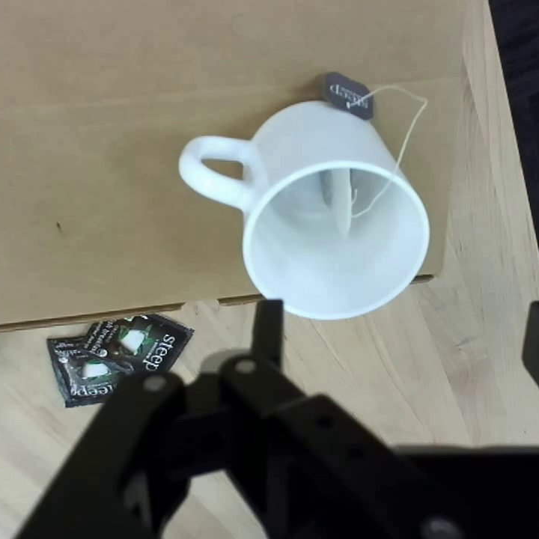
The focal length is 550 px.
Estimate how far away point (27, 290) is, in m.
0.332
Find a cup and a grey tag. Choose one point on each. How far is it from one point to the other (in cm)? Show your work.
Cup: at (328, 268), depth: about 26.8 cm
Grey tag: at (344, 90), depth: about 27.4 cm
Gap in the image plane: about 8.9 cm
Depth gap = 27.4 - 26.8 = 0.6 cm
Total distance = sqrt(gap in the image plane^2 + depth gap^2) = sqrt(8.9^2 + 0.6^2) = 8.9 cm
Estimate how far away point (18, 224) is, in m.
0.306
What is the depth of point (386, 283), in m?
0.249
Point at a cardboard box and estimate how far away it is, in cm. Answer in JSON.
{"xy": [19, 109], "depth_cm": 27.1}
